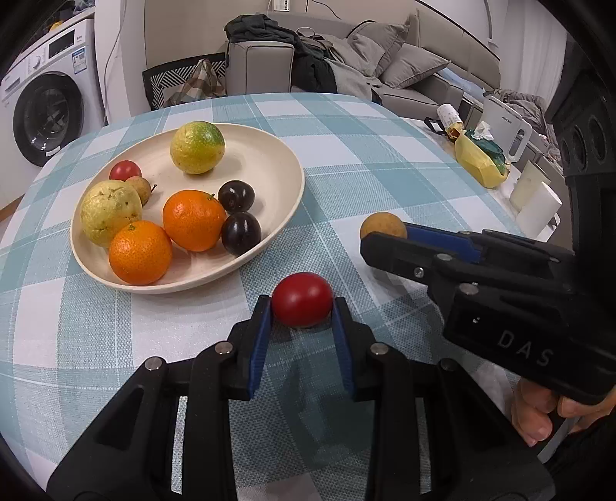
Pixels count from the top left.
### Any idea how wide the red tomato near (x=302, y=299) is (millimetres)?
approx. 30 mm

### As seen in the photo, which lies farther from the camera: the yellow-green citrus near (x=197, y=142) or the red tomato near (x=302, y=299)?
the yellow-green citrus

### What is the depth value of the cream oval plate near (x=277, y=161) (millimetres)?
approx. 200 mm

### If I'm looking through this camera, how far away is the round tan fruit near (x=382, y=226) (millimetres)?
approx. 126 mm

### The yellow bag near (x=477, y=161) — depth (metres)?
approx. 0.429 m

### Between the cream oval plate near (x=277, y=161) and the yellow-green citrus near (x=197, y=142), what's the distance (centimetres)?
approx. 7.2 cm

